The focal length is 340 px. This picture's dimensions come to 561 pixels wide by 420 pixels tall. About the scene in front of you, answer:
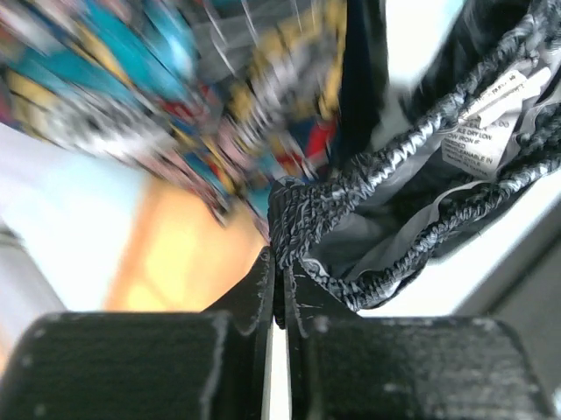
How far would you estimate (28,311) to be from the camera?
590 millimetres

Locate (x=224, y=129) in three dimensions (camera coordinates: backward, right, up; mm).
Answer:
(-329, -58, 76)

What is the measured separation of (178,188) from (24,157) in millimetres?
287

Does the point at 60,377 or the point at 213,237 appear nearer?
the point at 60,377

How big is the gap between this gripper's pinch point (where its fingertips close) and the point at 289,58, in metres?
0.146

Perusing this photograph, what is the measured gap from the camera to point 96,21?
0.724 feet

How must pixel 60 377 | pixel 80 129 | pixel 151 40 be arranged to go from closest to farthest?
pixel 60 377
pixel 151 40
pixel 80 129

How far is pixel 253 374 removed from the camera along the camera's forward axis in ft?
0.198

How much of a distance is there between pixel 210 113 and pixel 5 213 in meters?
0.606

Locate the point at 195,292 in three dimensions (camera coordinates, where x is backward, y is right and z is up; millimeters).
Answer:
(-564, -149, -136)

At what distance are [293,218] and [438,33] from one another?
23.28 inches

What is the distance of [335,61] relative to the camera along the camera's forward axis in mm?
239

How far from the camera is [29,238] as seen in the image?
25.76 inches

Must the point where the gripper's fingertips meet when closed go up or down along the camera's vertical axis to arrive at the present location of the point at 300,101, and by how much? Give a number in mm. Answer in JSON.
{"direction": "up", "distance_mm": 102}

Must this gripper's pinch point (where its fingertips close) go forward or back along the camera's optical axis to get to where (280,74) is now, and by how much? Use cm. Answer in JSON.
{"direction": "forward", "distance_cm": 9.8}

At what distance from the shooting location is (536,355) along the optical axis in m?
0.458

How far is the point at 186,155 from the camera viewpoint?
432mm

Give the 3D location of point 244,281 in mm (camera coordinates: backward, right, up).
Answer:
(-104, -12, -22)

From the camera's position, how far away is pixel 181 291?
1.867 ft

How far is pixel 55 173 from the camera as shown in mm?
671

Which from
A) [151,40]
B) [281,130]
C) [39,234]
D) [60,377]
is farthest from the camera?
[39,234]

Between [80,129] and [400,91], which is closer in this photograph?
[80,129]

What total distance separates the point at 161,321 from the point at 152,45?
231 mm

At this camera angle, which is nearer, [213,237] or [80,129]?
[80,129]

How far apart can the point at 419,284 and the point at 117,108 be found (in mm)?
448

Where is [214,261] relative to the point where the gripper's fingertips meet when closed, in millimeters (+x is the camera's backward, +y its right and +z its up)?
(-419, -116, -67)

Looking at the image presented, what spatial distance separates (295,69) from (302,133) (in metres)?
0.078
